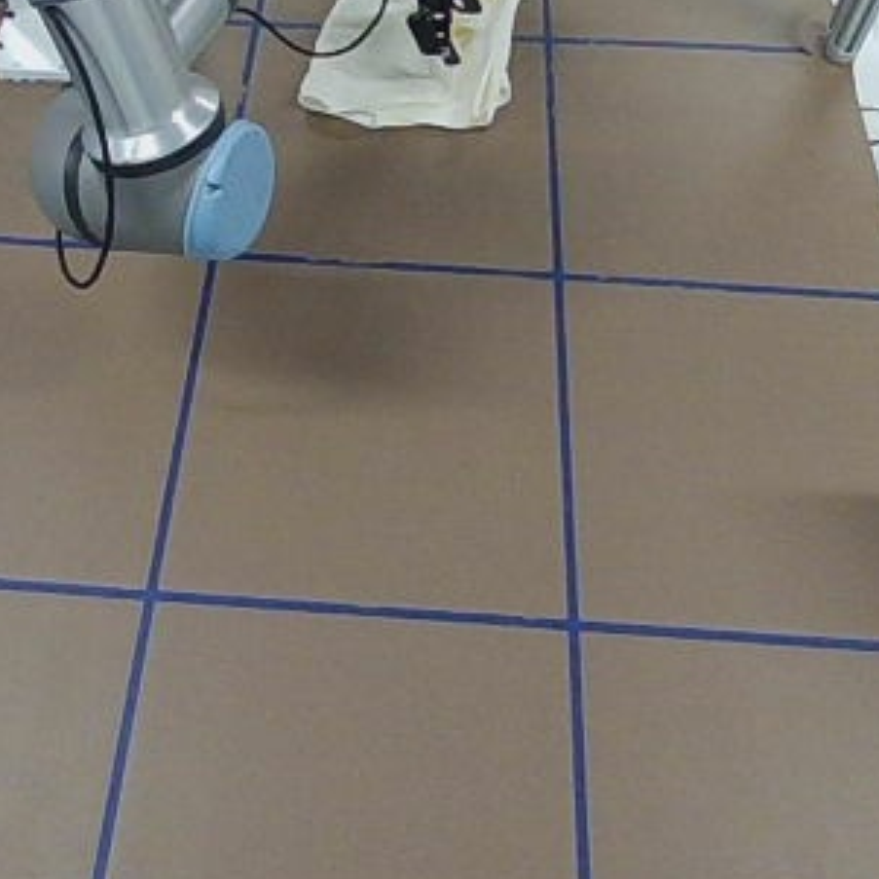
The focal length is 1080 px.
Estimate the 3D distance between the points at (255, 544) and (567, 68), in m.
0.77
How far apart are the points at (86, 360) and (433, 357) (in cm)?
37.7
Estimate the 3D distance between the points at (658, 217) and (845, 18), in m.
0.38
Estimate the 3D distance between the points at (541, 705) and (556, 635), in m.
0.07
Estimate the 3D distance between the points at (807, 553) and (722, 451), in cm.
12.6
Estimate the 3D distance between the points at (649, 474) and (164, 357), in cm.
52.6
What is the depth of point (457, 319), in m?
1.20
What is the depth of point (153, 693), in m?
0.97
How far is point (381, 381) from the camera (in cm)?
115.9
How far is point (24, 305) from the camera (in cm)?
121.8
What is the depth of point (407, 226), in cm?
127.9
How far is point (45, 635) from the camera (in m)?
1.00
